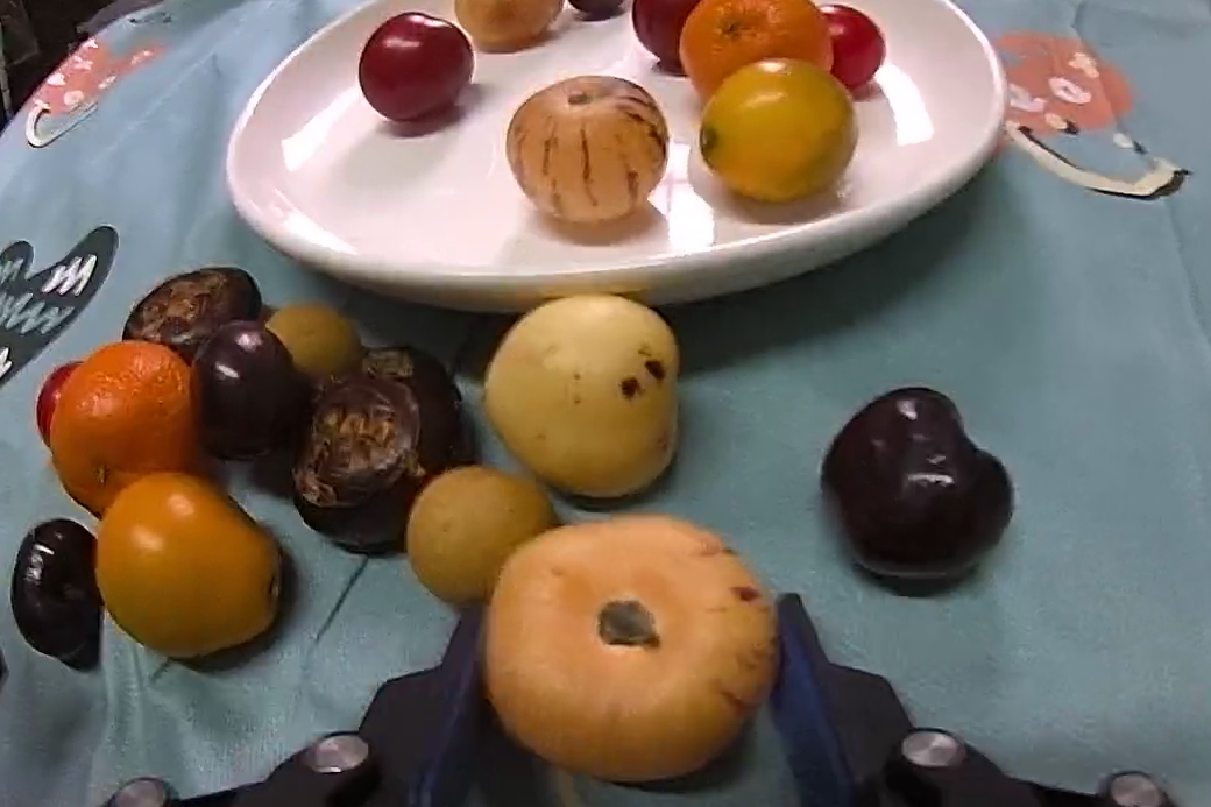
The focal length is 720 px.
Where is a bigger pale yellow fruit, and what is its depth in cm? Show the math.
Location: (585, 397)
Endpoints: (581, 296), (581, 497)
Size in pixels = 497 - 296 = 201 px
Actual size ≈ 3.7 cm
Depth = focal length * actual size / size in pixels = 720 * 3.7 / 201 = 13.3 cm
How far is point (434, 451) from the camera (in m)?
0.136
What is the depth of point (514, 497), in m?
0.126
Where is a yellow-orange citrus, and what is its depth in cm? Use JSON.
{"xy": [189, 566], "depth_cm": 11.3}
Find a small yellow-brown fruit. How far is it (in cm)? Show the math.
Location: (474, 531)
Endpoints: (419, 582), (519, 475)
Size in pixels = sqrt((519 - 419)^2 + (582 - 475)^2) = 146 px
Actual size ≈ 2.7 cm
Depth = focal length * actual size / size in pixels = 720 * 2.7 / 146 = 13.3 cm
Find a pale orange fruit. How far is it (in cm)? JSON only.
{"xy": [631, 665], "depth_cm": 9.7}
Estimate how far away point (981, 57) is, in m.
0.185
